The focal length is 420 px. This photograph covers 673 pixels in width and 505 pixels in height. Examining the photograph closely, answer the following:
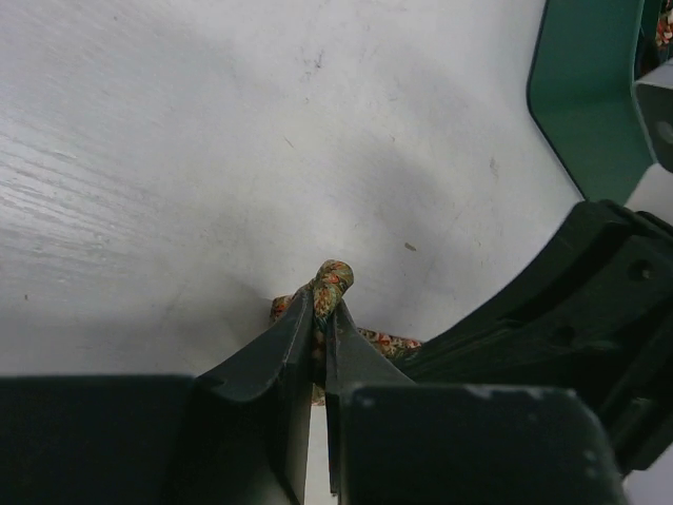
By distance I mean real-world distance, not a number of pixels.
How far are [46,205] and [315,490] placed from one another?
0.417ft

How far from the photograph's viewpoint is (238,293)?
0.188 metres

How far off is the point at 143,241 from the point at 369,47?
0.167 m

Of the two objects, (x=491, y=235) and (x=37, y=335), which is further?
(x=491, y=235)

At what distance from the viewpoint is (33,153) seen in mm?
134

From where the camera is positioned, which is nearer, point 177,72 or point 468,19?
point 177,72

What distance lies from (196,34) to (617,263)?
183 millimetres

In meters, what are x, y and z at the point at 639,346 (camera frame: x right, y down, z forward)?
(0.104, 0.032, 0.140)

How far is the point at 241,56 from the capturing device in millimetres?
184

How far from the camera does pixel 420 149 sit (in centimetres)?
27.6

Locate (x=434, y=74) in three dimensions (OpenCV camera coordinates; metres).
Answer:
(0.067, -0.121, 0.282)

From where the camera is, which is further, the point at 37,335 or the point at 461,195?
the point at 461,195

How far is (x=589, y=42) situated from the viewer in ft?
1.127

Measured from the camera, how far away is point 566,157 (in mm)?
422

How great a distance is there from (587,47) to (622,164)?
122mm

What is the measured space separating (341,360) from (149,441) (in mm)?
59

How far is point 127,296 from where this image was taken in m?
0.156

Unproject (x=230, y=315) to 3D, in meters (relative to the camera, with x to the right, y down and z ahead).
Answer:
(-0.048, 0.028, 0.185)

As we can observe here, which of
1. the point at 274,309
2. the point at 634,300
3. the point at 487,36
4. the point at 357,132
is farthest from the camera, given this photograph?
the point at 487,36

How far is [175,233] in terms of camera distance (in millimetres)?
167

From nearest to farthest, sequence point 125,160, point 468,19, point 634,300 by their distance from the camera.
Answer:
point 634,300
point 125,160
point 468,19

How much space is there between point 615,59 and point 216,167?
32.4 centimetres

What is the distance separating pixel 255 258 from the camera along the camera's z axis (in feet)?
0.634
